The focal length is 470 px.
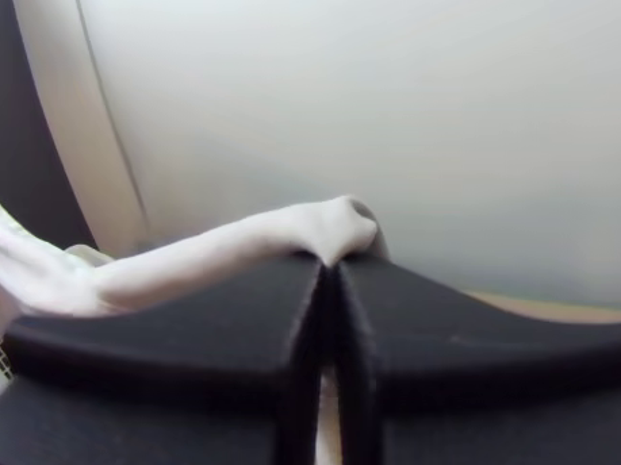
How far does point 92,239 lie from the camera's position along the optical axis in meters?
1.88

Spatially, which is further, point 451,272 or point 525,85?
point 451,272

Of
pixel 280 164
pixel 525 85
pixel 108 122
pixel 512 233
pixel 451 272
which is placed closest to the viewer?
pixel 525 85

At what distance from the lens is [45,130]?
1.63 m

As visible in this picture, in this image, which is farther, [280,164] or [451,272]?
[280,164]

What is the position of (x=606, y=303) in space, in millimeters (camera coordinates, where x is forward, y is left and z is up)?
(741, -545, -161)

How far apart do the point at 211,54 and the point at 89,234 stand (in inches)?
49.48

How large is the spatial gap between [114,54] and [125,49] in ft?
0.22

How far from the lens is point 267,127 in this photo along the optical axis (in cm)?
96.4

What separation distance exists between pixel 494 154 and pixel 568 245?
8.54 inches

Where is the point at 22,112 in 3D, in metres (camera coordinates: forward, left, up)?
(1.533, 1.142, 0.408)

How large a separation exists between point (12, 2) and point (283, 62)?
1.34 meters

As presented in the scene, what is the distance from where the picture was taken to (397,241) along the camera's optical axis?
0.93 metres

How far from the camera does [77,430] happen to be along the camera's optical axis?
1.47 inches

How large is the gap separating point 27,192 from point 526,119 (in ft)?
5.76

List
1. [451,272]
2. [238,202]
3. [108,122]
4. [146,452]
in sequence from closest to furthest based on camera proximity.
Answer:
[146,452]
[451,272]
[238,202]
[108,122]

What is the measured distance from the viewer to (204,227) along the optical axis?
4.247 ft

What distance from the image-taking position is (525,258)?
0.79 metres

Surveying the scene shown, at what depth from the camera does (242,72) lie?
0.92 meters

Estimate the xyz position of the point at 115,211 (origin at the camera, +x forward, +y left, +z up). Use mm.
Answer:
(1595, 708, 52)

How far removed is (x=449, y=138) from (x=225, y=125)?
525mm

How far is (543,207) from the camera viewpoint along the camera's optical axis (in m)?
0.72

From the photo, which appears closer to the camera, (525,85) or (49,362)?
(49,362)
